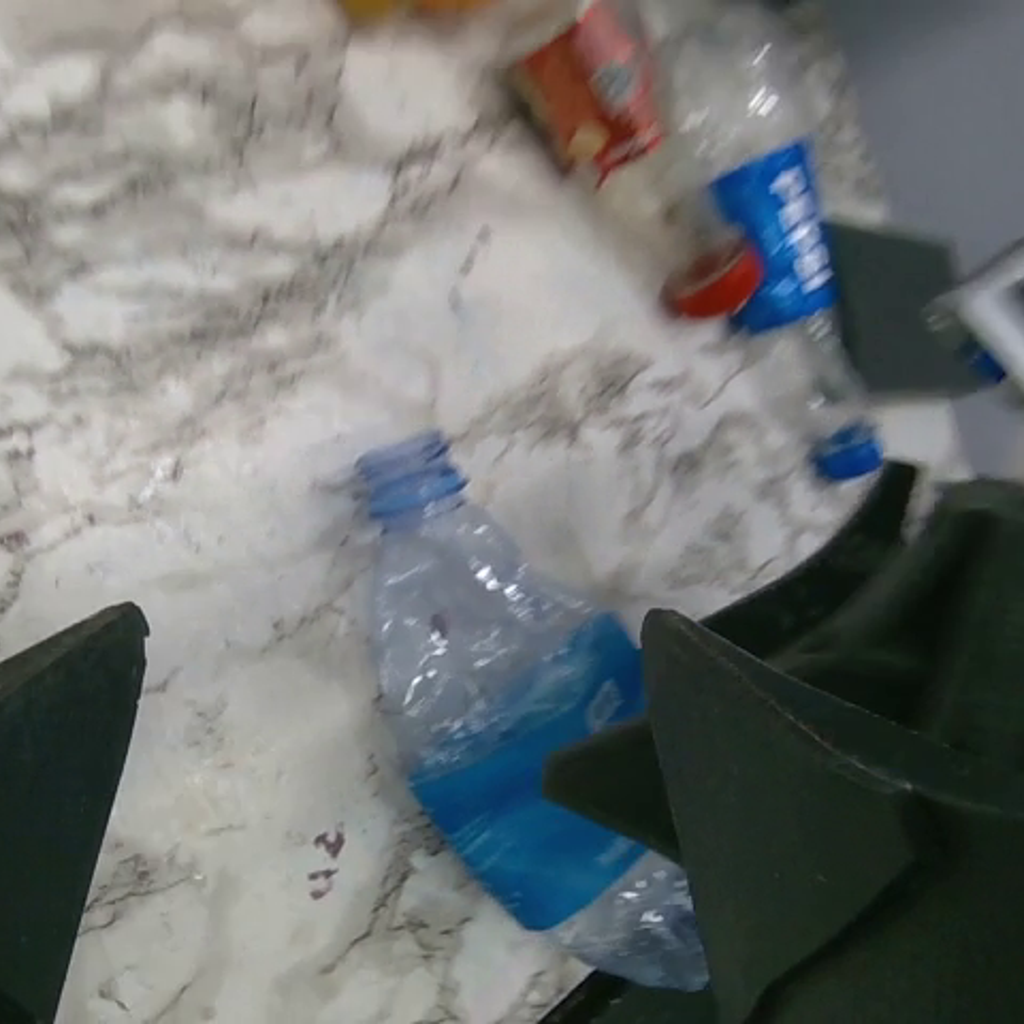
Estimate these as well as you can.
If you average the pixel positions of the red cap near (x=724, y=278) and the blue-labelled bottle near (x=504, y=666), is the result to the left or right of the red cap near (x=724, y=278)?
Left
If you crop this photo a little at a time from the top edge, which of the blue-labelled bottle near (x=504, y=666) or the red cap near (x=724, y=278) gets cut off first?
The red cap
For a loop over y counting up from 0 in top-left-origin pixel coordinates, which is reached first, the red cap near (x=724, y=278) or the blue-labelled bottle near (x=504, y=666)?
The red cap
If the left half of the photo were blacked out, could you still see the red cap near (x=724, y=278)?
Yes
